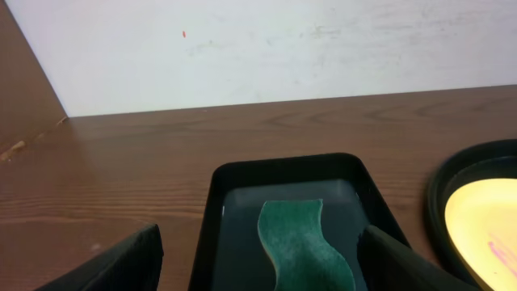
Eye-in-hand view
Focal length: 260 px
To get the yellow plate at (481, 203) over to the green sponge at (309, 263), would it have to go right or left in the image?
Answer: left
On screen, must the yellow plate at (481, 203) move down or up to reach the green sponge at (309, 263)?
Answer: down
